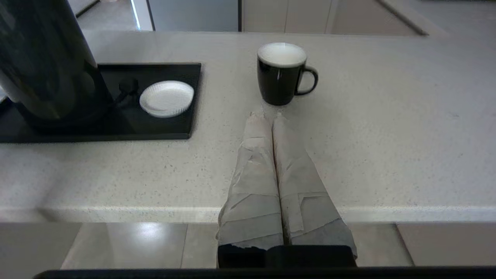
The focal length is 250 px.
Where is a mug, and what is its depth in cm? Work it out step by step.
Pixel: (282, 73)
Edge pixels: (281, 42), (291, 100)
Size in pixels = √((291 − 281)² + (100 − 42)²) = 59 px
True size ≈ 10.9 cm
Distance from the camera = focal length × true size ÷ size in pixels = 250 × 10.9 ÷ 59 = 46.2 cm
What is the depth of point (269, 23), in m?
1.80
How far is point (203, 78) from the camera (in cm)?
54.0
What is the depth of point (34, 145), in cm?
39.5
